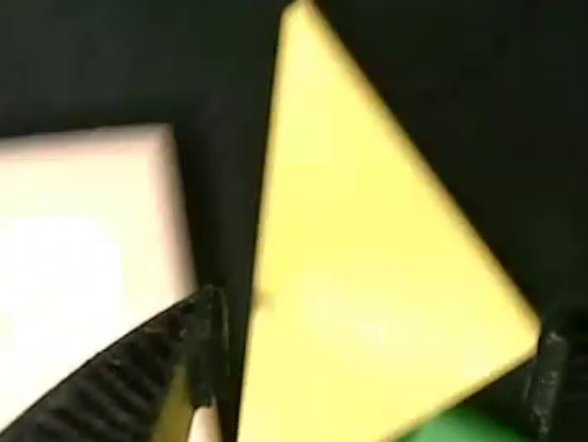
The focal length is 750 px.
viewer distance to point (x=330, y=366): 14.1 centimeters
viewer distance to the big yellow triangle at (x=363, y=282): 13.4 centimeters
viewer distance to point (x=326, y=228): 13.1 centimeters
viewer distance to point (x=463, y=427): 14.1 centimeters
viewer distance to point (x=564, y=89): 12.0 centimeters
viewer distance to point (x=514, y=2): 11.5 centimeters
